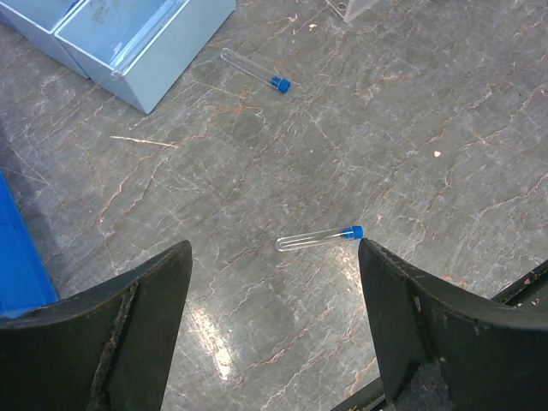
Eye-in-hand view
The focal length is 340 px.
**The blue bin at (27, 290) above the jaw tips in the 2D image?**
no

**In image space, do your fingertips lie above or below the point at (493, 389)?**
above

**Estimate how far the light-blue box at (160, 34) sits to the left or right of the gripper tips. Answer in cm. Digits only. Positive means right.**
-10.2

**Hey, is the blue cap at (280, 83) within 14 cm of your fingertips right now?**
no

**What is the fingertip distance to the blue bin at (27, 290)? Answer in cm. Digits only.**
24.0

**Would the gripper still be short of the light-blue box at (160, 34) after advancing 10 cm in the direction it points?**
yes

